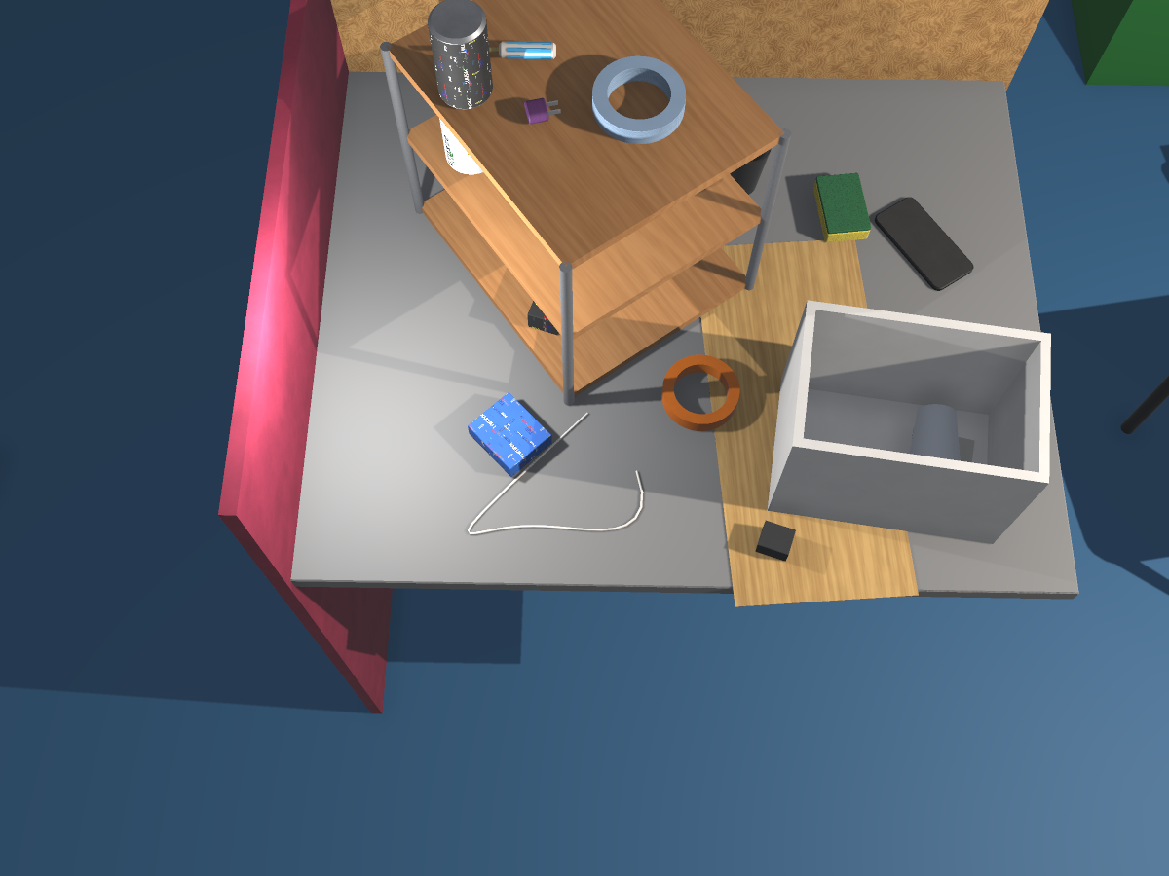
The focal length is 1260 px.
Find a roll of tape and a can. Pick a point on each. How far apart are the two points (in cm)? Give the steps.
Roll of tape: at (642, 73), depth ≈ 151.5 cm
Can: at (461, 53), depth ≈ 141.5 cm
Difference in the image plane ≈ 20.9 cm
Depth difference = 151.5 − 141.5 = 10.0 cm
Distance = √(difference in the image plane² + depth difference²) = √(20.9² + 10.0²) = 23.2 cm
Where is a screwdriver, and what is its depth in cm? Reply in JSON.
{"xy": [525, 50], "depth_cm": 152.3}
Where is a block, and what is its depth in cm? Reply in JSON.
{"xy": [775, 540], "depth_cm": 163.8}
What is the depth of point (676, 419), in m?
1.727
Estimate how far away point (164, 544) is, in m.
2.538
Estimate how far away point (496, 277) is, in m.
1.811
